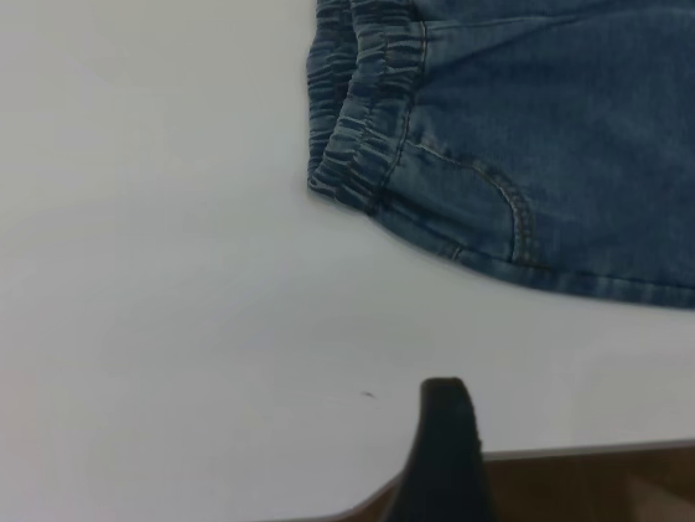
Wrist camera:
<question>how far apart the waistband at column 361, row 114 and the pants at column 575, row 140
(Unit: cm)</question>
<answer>about 13 cm</answer>
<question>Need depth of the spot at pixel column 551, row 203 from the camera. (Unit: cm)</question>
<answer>about 45 cm</answer>
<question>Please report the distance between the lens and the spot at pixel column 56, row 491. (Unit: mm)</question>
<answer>about 380 mm</answer>
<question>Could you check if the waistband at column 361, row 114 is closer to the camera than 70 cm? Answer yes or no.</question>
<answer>yes</answer>
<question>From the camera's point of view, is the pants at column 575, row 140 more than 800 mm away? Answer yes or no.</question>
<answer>no</answer>
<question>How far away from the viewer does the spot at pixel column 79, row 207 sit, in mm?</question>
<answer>about 468 mm</answer>
